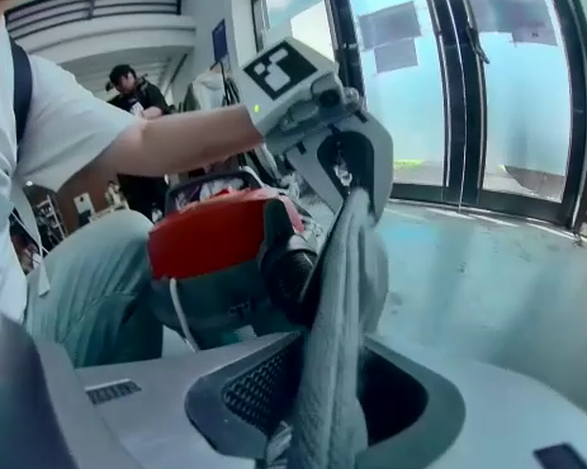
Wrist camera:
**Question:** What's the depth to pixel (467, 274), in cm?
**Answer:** 56.7 cm

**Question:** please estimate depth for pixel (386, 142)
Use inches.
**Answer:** 5.9 in

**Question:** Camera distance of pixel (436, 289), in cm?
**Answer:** 56.5 cm

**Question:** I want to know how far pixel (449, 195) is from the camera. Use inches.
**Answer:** 40.6 in

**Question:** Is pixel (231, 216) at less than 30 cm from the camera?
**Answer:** Yes

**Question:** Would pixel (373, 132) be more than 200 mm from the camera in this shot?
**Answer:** No

